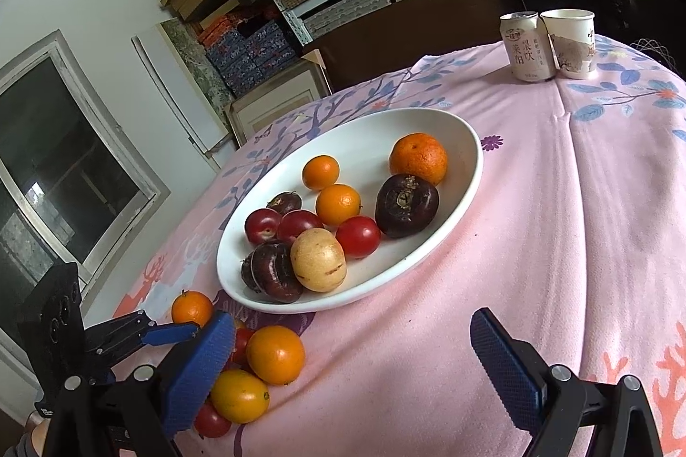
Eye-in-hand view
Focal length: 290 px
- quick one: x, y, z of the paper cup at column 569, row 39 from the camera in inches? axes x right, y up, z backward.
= [9.9, 8.7, -8.5]
